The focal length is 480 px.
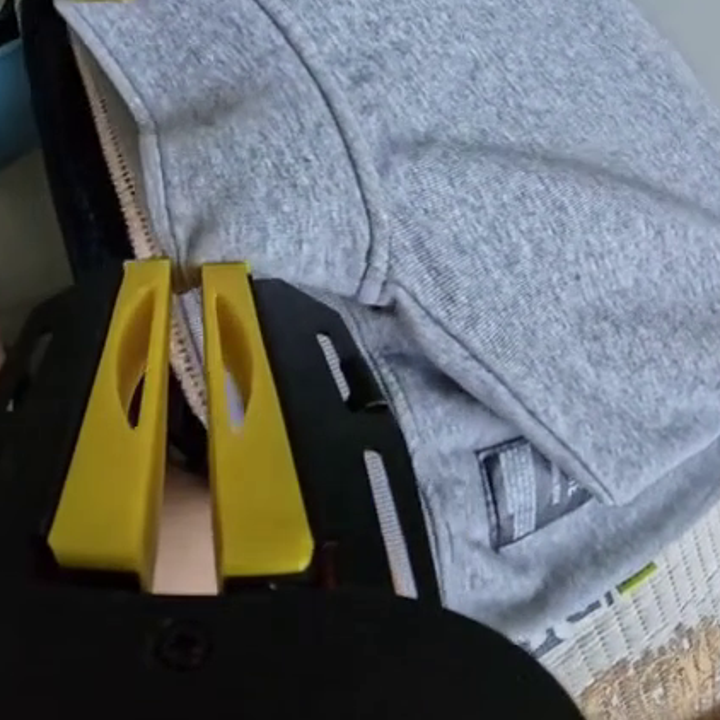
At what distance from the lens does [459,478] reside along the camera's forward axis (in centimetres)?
36.5

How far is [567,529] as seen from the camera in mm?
402

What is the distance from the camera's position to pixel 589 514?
1.338ft

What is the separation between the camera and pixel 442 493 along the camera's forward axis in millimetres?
358

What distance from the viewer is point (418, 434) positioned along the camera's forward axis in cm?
35.6

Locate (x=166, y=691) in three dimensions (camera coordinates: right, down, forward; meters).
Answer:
(-0.018, 0.038, 0.045)

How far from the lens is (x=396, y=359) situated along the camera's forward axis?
356 mm

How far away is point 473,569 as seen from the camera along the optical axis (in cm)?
36.8

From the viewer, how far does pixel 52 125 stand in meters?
0.404

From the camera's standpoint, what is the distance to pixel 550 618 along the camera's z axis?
1.270 feet
